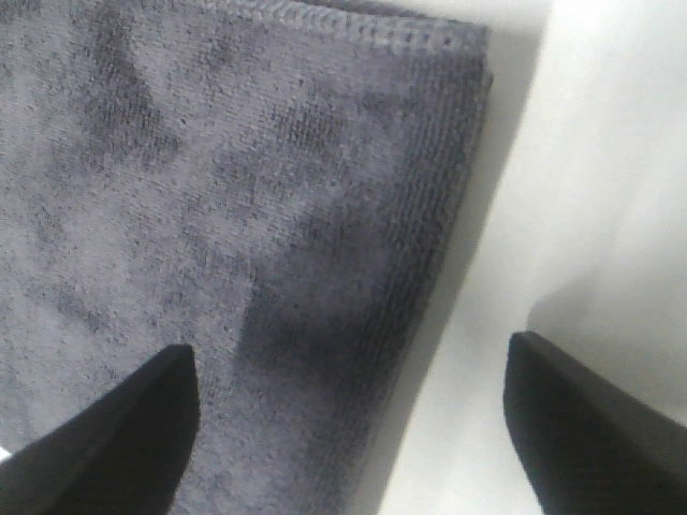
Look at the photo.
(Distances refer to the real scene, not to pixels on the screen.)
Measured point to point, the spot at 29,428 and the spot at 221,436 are 9.4 centimetres apart.
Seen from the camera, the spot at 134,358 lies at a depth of 17.7 centimetres.
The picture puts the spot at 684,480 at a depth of 6.5 centimetres.
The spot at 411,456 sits 16.8 centimetres from the camera.
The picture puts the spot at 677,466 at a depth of 6.9 centimetres.
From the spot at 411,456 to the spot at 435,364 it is 3.3 centimetres.
